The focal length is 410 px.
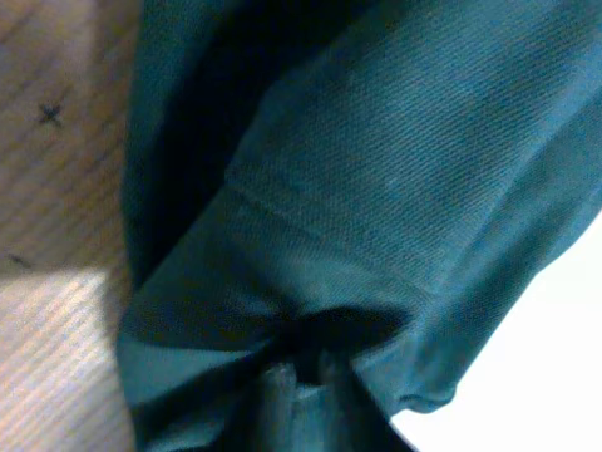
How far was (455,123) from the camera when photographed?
80 mm

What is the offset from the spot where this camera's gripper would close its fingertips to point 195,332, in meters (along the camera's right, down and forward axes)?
(-0.025, -0.009, 0.001)

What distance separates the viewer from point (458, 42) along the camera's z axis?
0.247 feet

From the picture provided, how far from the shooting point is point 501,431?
0.679 ft

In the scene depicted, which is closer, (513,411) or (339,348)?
(339,348)

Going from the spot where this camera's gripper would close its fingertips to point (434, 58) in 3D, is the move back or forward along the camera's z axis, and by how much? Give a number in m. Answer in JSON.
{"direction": "back", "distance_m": 0.020}

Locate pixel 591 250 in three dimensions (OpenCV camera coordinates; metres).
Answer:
(0.129, 0.011, 0.177)

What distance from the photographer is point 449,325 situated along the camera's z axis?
0.483 ft

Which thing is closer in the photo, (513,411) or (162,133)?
(162,133)

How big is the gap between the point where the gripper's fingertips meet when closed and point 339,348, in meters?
0.010

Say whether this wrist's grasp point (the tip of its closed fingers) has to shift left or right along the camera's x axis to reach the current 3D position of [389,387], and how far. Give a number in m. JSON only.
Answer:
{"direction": "right", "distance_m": 0.029}

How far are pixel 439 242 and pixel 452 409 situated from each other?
0.440 feet

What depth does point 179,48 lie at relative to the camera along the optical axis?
87 millimetres

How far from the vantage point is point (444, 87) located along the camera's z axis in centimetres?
7.7

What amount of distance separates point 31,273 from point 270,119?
0.246 feet

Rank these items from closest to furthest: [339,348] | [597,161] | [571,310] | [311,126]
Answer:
[311,126] < [339,348] < [597,161] < [571,310]

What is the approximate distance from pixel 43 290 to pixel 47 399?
0.036 metres

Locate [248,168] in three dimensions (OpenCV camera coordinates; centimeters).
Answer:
(-1.0, -1.1, 8.0)

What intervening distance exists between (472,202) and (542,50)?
0.111ft

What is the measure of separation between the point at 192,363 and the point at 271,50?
0.076 metres

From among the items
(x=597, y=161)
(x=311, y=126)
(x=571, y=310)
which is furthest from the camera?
(x=571, y=310)

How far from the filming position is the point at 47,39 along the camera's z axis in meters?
0.088

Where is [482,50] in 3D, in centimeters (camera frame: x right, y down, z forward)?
(3.5, -3.4, 7.7)

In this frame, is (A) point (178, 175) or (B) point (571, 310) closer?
(A) point (178, 175)

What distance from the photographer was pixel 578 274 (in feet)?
0.593

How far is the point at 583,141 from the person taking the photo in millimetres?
125

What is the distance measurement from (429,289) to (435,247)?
0.44 inches
